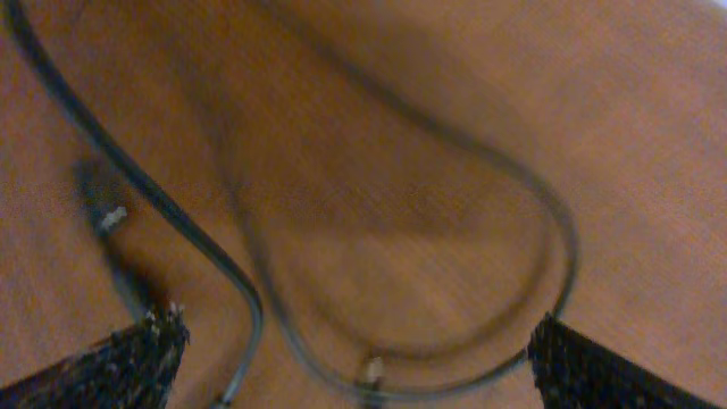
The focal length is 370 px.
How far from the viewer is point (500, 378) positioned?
16.1 cm

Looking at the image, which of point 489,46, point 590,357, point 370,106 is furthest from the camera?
point 489,46

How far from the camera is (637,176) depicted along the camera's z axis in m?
0.20

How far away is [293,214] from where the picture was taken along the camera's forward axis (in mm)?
182

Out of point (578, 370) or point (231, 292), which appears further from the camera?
point (231, 292)

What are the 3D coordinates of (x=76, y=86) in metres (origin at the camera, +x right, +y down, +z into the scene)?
(-0.157, -0.064, 0.199)

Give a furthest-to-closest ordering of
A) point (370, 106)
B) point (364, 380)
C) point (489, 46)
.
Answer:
point (489, 46) → point (370, 106) → point (364, 380)

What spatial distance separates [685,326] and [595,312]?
44 millimetres

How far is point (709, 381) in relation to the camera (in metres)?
0.17

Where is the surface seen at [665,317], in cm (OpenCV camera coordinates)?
(14.5, 5.4, 17.5)

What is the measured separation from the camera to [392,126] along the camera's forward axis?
0.20m

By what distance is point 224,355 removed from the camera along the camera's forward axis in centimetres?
15.8

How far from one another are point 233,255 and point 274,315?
0.113 ft

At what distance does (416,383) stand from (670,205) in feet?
0.55

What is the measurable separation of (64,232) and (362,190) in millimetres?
143

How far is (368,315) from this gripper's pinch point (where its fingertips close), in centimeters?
7.4

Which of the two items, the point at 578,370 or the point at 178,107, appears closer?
the point at 578,370

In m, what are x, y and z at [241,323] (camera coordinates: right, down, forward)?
(-0.054, 0.052, 0.163)

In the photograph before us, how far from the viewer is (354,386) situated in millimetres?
157

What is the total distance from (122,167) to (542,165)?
0.22 m

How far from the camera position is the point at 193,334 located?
160 mm

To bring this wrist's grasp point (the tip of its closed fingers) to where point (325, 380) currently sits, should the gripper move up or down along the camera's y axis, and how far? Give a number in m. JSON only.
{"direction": "down", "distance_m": 0.041}

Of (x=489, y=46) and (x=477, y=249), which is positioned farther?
(x=489, y=46)

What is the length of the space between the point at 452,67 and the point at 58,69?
223 millimetres

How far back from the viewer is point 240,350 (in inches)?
6.25

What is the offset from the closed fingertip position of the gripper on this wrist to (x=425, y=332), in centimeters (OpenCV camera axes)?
(2.9, 2.4, 7.1)

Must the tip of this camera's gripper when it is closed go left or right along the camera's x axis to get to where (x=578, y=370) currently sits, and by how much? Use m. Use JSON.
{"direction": "right", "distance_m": 0.047}
